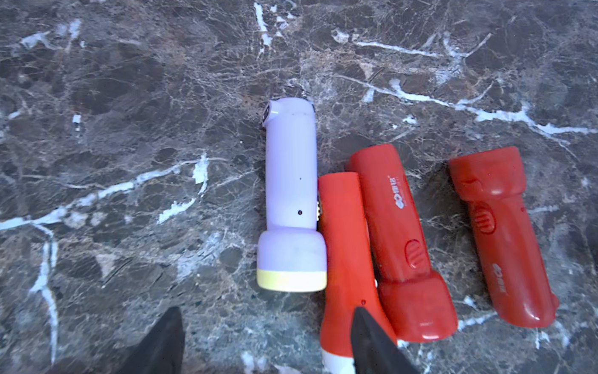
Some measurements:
> 40 centimetres — is the spot at (379, 74) closer than that to the camera?
yep
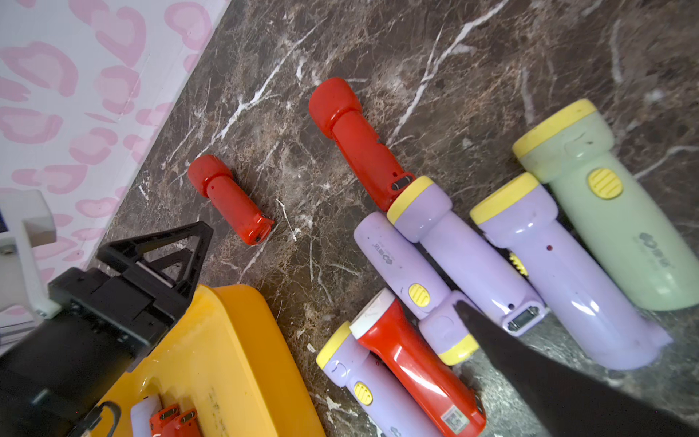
> 13 centimetres — is the spot at (299, 177) closer than that to the camera?
nope
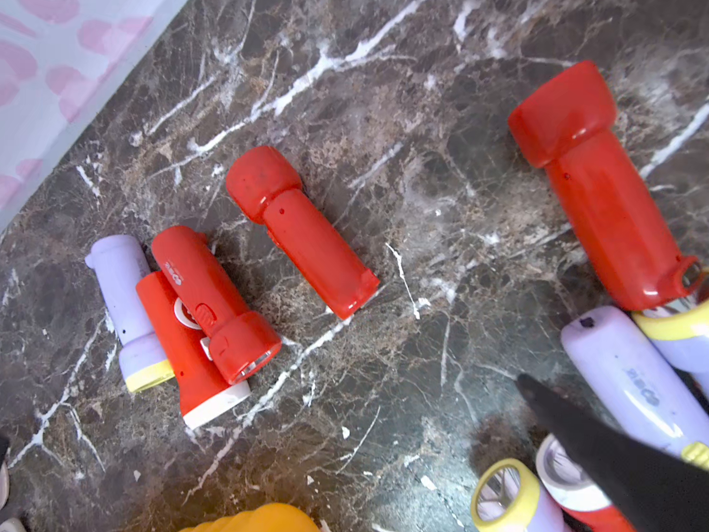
> 50 centimetres — is the spot at (401, 10) closer than that to the camera?
yep
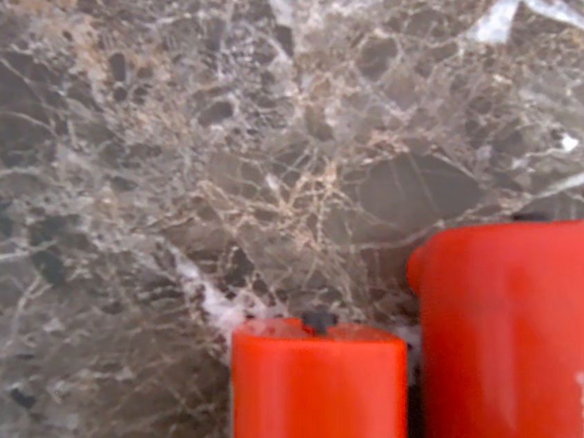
> 4 centimetres — is the spot at (76, 75) closer than that to the camera?
nope
